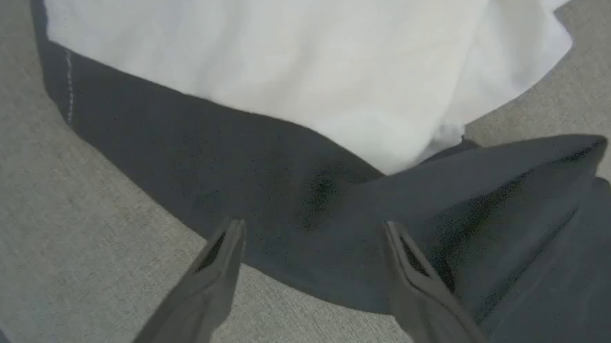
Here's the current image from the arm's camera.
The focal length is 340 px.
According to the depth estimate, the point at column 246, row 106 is 145 mm from the camera.
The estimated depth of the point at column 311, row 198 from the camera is 144 mm.
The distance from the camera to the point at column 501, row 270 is 145 mm.
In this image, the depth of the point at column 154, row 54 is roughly 139 mm.
